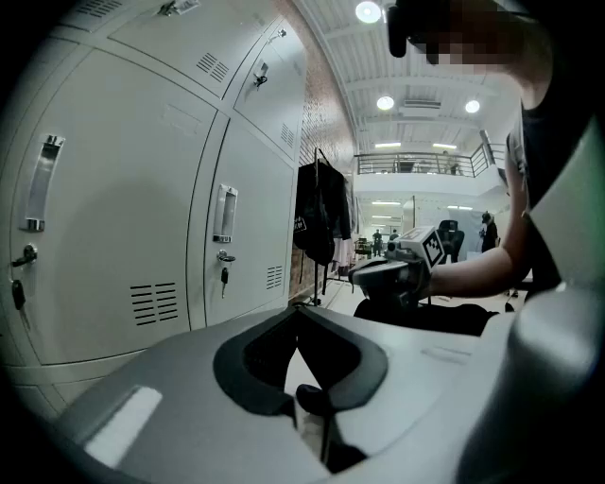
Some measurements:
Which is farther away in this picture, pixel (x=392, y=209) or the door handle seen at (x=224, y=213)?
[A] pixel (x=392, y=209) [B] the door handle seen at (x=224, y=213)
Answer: [A] pixel (x=392, y=209)
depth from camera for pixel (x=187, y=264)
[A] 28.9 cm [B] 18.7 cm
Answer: [B] 18.7 cm
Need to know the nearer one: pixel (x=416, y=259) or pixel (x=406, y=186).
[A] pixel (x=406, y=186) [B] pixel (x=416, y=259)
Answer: [B] pixel (x=416, y=259)
